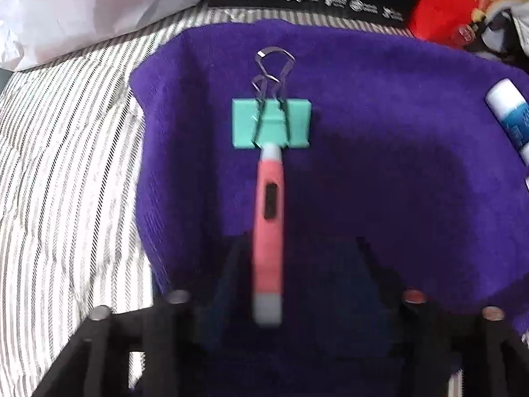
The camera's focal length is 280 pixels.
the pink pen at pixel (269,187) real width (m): 0.013
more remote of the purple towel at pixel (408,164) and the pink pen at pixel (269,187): purple towel
